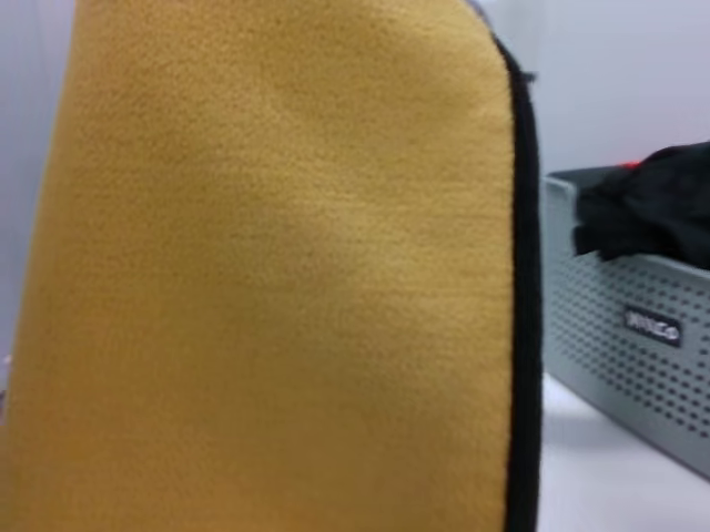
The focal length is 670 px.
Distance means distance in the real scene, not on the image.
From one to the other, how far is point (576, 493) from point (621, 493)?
0.115 ft

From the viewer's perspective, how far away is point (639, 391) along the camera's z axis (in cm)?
56.2

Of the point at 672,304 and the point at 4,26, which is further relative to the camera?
the point at 4,26

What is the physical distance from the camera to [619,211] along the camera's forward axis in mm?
556

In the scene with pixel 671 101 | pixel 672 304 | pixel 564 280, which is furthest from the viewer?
pixel 671 101

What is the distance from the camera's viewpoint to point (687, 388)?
513 mm

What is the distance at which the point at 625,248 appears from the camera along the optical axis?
52.9 cm

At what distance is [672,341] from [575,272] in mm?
116

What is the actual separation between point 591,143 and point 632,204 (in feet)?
0.862

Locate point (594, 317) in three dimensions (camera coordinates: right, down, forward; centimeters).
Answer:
(20.4, 4.4, 59.6)

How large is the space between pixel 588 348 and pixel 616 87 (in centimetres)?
33.3

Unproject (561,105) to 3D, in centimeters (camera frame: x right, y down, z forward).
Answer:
(23.1, -18.8, 78.4)

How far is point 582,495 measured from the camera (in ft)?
1.675

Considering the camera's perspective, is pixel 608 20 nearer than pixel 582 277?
No

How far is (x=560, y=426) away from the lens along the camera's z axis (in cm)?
60.1

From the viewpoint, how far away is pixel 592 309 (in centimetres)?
59.6

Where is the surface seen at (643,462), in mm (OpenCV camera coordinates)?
(229, 159, 553)

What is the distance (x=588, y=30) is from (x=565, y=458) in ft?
1.554

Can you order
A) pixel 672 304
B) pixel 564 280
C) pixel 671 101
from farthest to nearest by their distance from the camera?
1. pixel 671 101
2. pixel 564 280
3. pixel 672 304

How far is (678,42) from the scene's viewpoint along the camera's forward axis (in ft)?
2.465

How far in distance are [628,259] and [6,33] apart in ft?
2.273

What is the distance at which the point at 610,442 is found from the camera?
0.580 meters

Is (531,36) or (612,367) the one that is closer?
(612,367)
